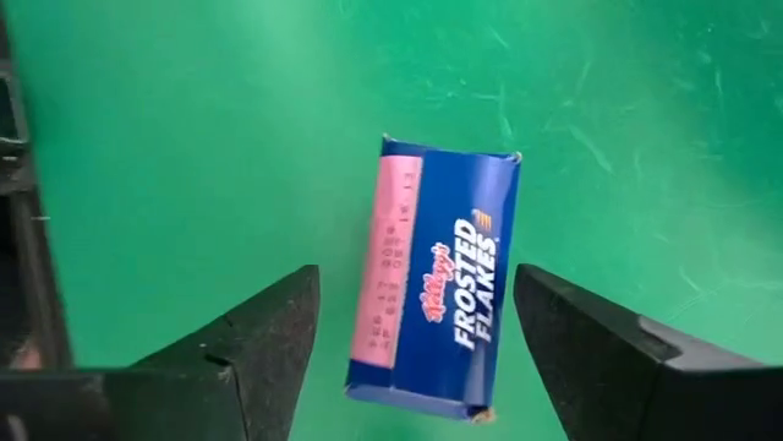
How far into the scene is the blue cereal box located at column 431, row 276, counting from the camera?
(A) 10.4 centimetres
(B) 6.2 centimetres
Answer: (A) 10.4 centimetres
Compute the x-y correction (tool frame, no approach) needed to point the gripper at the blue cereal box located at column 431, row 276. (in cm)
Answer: 0.0 centimetres right, 0.5 centimetres up
